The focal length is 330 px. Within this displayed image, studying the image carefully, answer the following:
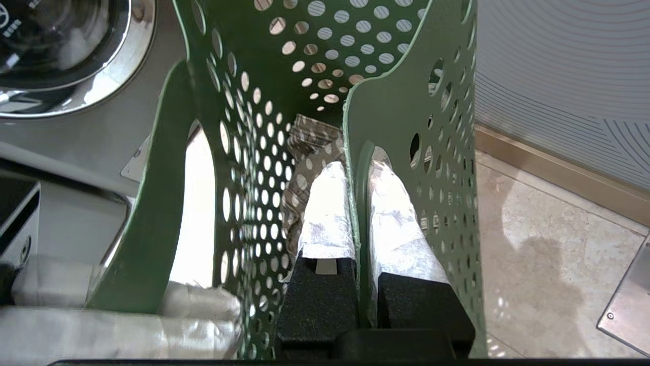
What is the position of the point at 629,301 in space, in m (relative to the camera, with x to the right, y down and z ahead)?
(0.576, 0.222, 0.615)

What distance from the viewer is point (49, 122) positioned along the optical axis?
31.43 inches

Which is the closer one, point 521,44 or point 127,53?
point 521,44

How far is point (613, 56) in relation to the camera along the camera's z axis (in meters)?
0.397

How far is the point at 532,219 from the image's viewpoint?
0.712 metres

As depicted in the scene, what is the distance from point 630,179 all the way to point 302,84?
0.675 metres

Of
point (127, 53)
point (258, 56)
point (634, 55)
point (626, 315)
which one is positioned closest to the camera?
point (258, 56)

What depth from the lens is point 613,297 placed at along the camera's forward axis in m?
0.626

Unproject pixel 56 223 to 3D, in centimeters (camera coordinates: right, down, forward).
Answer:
(-74.9, 10.8, 89.8)

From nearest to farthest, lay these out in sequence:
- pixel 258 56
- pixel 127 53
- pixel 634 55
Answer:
1. pixel 258 56
2. pixel 634 55
3. pixel 127 53

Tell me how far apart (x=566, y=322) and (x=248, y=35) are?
2.539ft

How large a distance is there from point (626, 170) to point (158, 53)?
1.106 meters

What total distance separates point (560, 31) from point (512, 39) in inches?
2.63

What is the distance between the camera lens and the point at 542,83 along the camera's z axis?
51.2 cm

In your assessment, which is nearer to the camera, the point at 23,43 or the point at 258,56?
the point at 258,56

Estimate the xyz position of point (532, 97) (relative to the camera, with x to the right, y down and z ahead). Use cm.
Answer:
(35.4, -15.0, 55.9)

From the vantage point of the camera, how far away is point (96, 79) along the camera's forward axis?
2.637 feet

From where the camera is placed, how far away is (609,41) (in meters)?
0.385

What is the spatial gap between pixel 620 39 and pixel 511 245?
0.466 meters

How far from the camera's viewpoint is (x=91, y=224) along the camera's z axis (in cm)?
97.8

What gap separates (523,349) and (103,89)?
113.5 cm

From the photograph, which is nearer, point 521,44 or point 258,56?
point 258,56

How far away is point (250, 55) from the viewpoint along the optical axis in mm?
228
